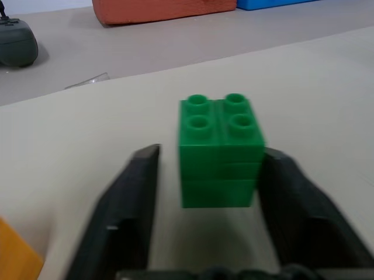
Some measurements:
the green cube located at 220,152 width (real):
3.0 cm
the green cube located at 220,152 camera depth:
7.9 cm
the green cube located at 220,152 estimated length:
4.5 cm
